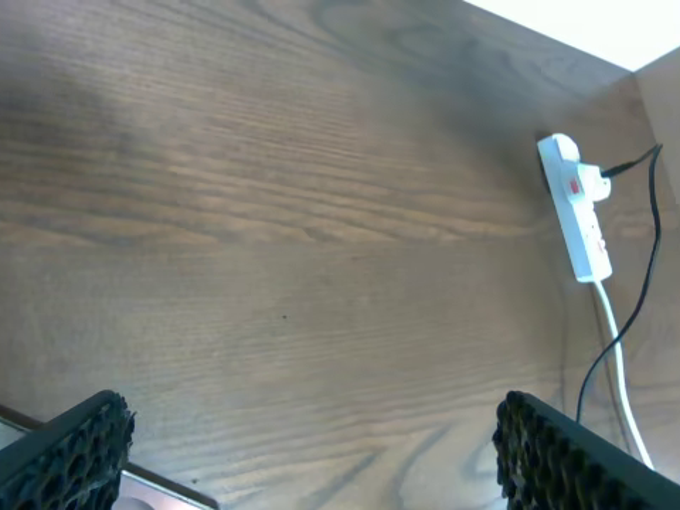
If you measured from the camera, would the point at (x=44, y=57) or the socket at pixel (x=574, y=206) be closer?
The point at (x=44, y=57) is closest.
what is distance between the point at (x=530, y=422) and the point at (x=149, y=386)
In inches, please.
I get 10.5 in.
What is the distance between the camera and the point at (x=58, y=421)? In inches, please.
It's roughly 2.9 in from the lens.
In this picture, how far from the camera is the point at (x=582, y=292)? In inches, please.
Somewhere near 24.8 in.
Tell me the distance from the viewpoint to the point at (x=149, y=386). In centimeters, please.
29.4 cm, roughly.
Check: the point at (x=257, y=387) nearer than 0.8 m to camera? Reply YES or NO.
YES
